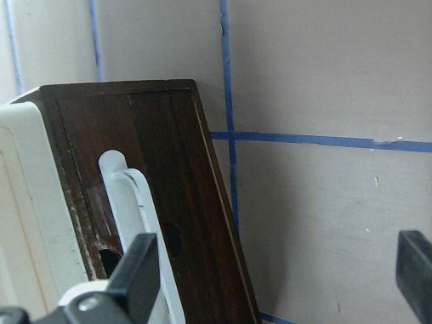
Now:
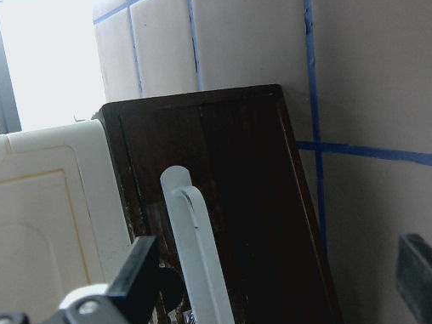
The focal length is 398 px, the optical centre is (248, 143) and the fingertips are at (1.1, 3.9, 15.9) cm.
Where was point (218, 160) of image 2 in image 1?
[147, 146]
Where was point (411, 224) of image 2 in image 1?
[313, 195]
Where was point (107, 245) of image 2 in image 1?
[51, 229]
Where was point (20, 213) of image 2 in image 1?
out of view
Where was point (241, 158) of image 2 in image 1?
[167, 145]
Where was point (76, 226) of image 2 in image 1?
[19, 210]
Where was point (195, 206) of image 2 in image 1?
[139, 186]
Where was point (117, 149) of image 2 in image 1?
[56, 132]
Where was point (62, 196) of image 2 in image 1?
[3, 179]
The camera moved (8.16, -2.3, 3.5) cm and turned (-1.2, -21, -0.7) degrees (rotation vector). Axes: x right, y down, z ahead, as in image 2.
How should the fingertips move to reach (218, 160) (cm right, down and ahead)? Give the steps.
In image 1: (147, 146)
Lens distortion: small
With the camera's turn undone = (147, 146) rotated by (1.2, 21, 0.7) degrees = (295, 137)
Disparity in x = 295 - 218 = 77 px
Pixels from centre = 295 - 248 = 47 px
Depth = (focal length * move right - pixels from centre * move ahead) / disparity = (398 * 8.16 - 47 * 3.5) / 77 = (3247.68 - 164.5) / 77 = 3083.18 / 77 = 40.0 cm
Right of the camera = (x - centre x) * depth / focal length = (218 - 248) * 40.0 / 398 = -3.0 cm
Down from the camera = (y - centre y) * depth / focal length = (160 - 143) * 40.0 / 398 = 1.7 cm
Offset = (right, down, depth) - fingertips = (-3.0, 1.7, 40.0) - (1.1, 3.9, 15.9) = (-4.1, -2.2, 24.1) cm
Is that point where the fingertips would close? no
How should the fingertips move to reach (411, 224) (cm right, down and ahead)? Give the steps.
In image 1: (313, 195)
Lens distortion: small
With the camera's turn undone = (313, 195) rotated by (1.2, 21, 0.7) degrees = (479, 195)
Disparity in x = 479 - 411 = 68 px
Pixels from centre = 479 - 248 = 231 px
Depth = (focal length * move right - pixels from centre * move ahead) / disparity = (398 * 8.16 - 231 * 3.5) / 68 = (3247.68 - 808.5) / 68 = 2439.18 / 68 = 35.9 cm
Right of the camera = (x - centre x) * depth / focal length = (411 - 248) * 35.9 / 398 = 14.7 cm
Down from the camera = (y - centre y) * depth / focal length = (224 - 143) * 35.9 / 398 = 7.3 cm
Offset = (right, down, depth) - fingertips = (14.7, 7.3, 35.9) - (1.1, 3.9, 15.9) = (13.6, 3.4, 20.0) cm
Is that point where the fingertips would close? no
